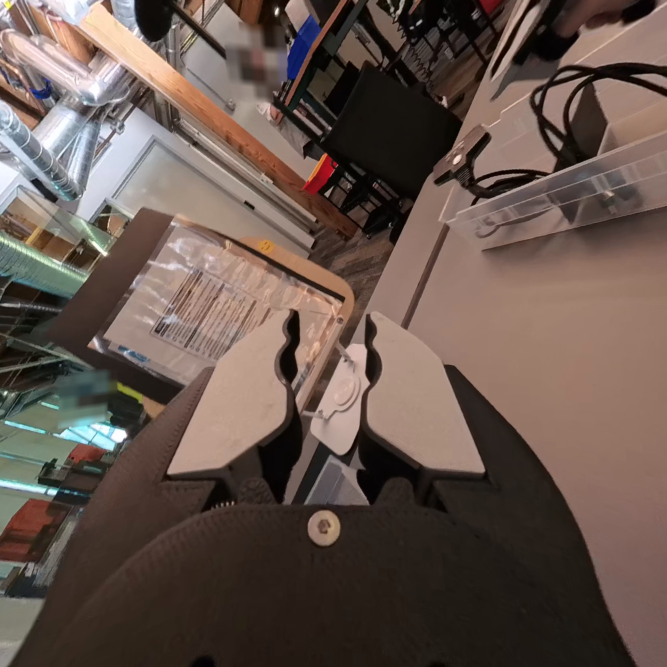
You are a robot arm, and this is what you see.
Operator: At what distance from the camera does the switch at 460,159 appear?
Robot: 0.45 m
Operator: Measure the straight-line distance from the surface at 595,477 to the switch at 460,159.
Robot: 0.45 m
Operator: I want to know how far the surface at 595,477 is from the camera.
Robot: 0.24 m
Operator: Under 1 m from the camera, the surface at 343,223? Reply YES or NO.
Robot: NO
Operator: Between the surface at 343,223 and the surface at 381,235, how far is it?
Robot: 0.70 m
